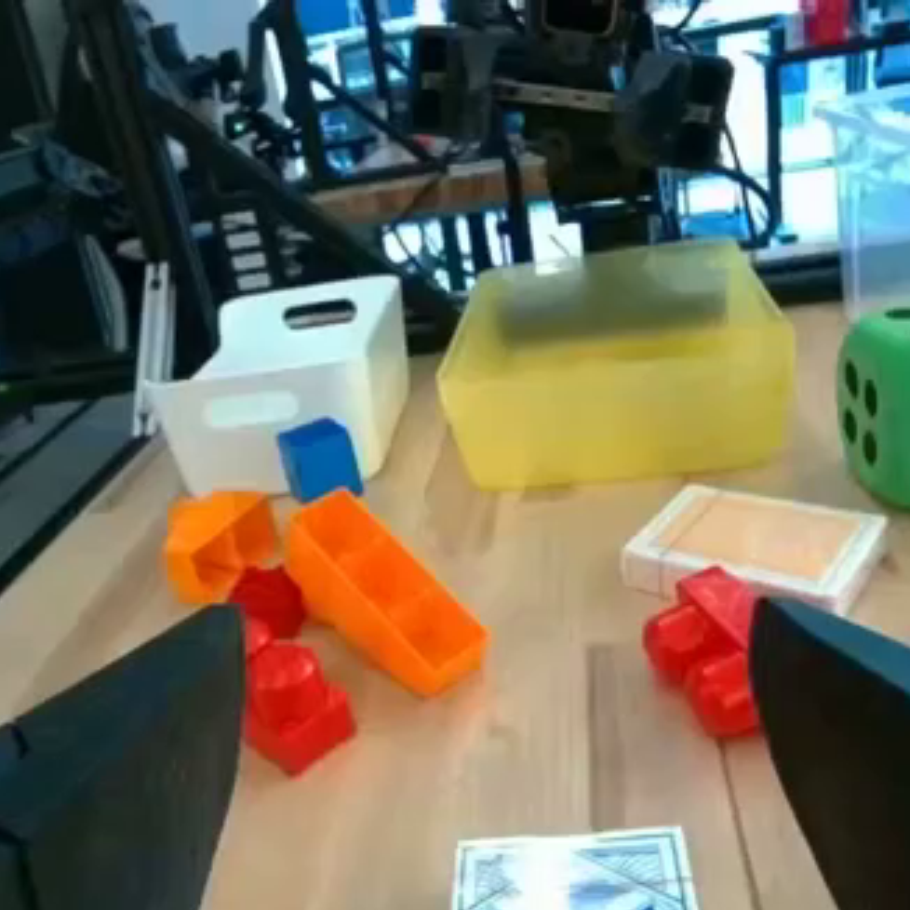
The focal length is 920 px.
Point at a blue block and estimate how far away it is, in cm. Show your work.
Pixel: (319, 464)
Endpoints: (284, 471), (352, 454)
Apparent size = √((352 − 284)² + (471 − 454)²) = 70 px
Physical size ≈ 3.6 cm
Distance = focal length × physical size / apparent size = 920 × 3.6 / 70 = 47.3 cm
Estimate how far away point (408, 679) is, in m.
0.359
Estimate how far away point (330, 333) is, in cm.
68.4
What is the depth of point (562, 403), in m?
0.491
